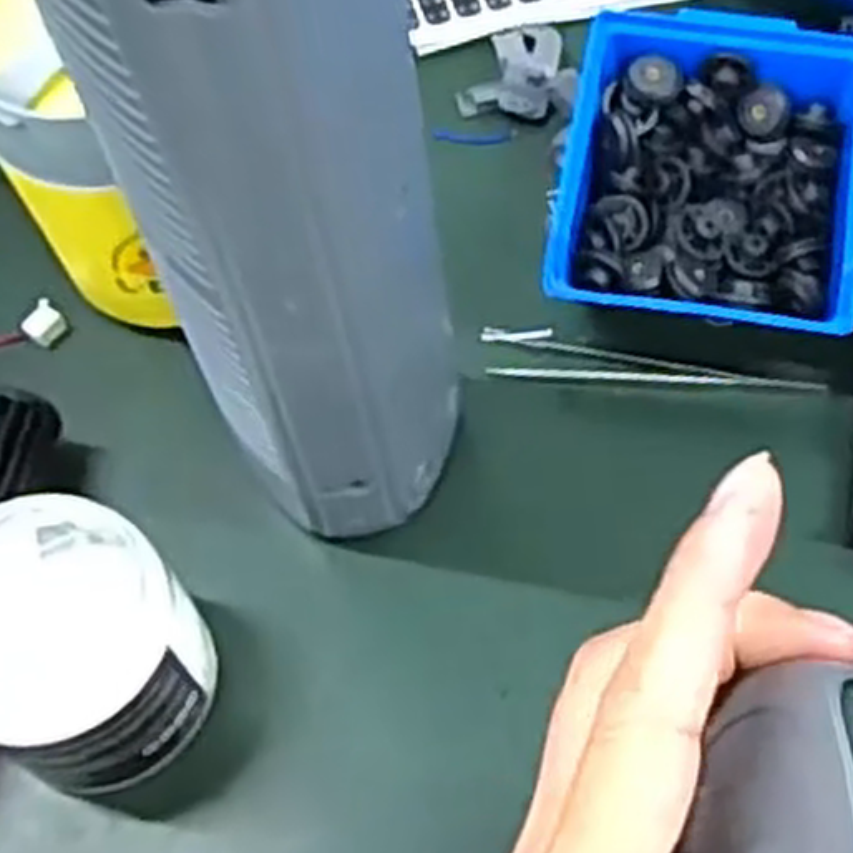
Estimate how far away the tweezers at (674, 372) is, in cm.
51.8
